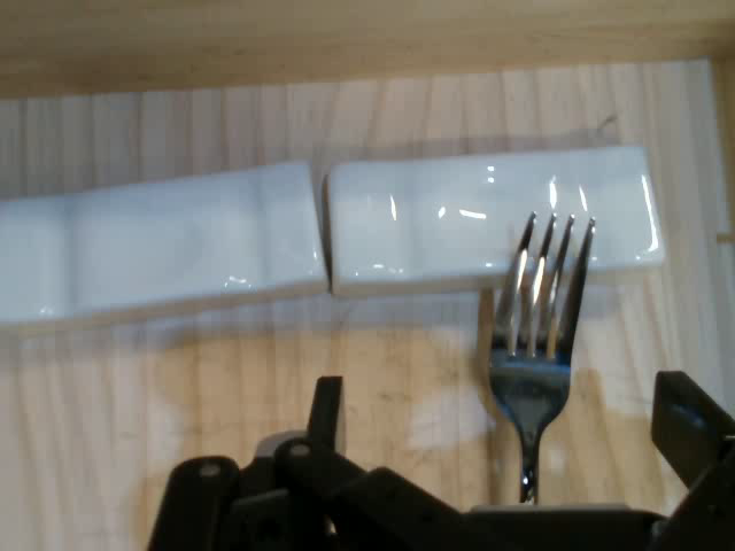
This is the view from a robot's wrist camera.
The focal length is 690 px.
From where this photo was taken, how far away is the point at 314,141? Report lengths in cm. About 24.4 cm
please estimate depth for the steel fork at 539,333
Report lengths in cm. About 22.0 cm
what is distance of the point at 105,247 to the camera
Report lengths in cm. About 21.9 cm
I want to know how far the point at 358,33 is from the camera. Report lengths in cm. About 21.3 cm
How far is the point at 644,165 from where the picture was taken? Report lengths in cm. About 22.9 cm
